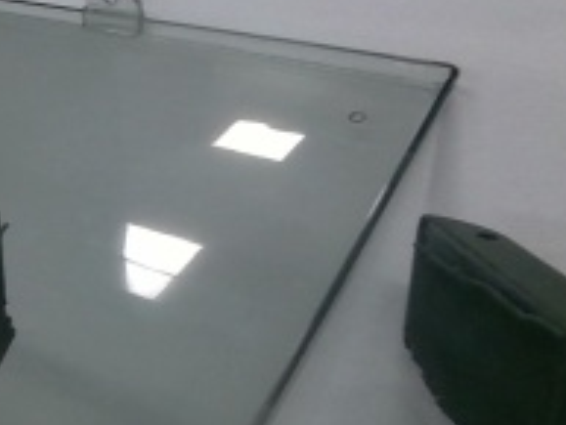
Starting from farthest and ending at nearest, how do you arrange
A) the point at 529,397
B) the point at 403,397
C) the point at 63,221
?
the point at 63,221 > the point at 403,397 > the point at 529,397

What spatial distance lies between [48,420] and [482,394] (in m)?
0.08

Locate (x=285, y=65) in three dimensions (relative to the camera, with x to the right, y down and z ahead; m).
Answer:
(0.000, -0.034, 0.152)

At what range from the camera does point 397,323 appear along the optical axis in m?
0.12

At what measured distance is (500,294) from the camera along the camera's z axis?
0.263ft

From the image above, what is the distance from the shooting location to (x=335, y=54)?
151 millimetres

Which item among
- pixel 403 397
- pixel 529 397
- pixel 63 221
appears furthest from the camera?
pixel 63 221

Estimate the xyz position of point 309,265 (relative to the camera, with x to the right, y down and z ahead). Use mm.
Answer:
(4, 10, 127)

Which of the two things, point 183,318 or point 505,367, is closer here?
point 505,367

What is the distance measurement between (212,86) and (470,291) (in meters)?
0.09

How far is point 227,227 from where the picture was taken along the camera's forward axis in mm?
134

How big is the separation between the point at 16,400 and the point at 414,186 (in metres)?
0.09

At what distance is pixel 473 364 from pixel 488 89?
0.07m

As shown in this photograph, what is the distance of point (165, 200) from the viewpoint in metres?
0.14

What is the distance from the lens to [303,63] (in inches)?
5.96

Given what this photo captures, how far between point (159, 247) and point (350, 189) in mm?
41

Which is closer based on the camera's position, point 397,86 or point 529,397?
point 529,397

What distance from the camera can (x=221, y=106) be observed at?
150mm

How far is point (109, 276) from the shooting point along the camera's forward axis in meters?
0.13

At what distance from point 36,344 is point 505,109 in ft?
0.35

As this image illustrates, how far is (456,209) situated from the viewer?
0.13m

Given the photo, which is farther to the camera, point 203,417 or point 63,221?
point 63,221

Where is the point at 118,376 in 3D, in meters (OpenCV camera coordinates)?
(-0.032, 0.033, 0.122)
